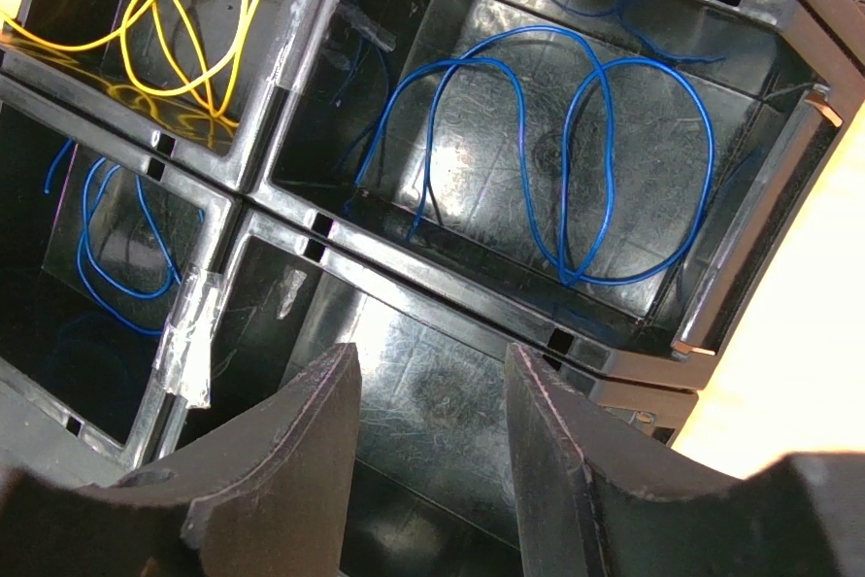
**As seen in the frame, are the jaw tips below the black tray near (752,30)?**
yes

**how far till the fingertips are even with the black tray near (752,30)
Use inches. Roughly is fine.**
about 4 inches

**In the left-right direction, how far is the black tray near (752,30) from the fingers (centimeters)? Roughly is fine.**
right 9 centimeters

